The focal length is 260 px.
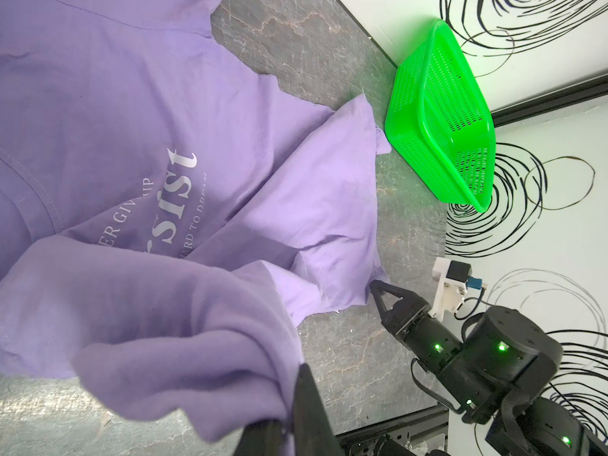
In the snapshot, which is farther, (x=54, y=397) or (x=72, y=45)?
(x=72, y=45)

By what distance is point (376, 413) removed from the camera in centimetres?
49.1

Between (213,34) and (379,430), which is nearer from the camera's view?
(213,34)

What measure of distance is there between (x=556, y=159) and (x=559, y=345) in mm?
576

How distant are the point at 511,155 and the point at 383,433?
0.718 meters

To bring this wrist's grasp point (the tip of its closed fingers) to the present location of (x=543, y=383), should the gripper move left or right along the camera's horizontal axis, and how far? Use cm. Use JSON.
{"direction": "right", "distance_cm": 24.1}

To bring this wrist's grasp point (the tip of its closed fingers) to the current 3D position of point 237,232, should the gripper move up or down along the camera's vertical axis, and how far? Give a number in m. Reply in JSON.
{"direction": "up", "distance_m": 0.046}

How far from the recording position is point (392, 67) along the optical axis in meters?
0.597

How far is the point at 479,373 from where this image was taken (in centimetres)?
30.1

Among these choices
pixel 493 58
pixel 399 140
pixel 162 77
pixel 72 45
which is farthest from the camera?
pixel 493 58

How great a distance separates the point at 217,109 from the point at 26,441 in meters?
0.349

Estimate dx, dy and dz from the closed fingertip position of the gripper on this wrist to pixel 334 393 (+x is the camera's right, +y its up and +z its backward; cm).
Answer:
(5.5, -20.5, -32.8)

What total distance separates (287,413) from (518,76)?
0.863 m

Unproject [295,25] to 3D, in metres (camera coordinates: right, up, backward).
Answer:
(-0.015, 0.300, -0.408)

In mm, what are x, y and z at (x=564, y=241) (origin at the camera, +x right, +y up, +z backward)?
(574, -28, -612)

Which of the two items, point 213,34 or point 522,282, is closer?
point 213,34

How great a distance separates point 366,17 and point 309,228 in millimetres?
453

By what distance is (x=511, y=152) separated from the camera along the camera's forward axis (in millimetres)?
732

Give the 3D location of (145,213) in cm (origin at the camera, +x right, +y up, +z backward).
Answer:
(-16.6, 1.4, -25.4)

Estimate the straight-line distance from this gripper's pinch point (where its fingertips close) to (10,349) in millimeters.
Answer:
202

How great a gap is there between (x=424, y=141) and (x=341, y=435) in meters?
0.512

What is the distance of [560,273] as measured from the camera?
60.3 centimetres

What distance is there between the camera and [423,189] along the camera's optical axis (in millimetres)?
664

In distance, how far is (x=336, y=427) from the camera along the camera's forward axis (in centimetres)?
42.1

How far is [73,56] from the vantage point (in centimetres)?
22.3

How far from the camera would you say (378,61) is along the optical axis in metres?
0.561

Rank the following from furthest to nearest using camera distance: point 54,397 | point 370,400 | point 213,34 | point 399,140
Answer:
point 399,140 → point 370,400 → point 213,34 → point 54,397
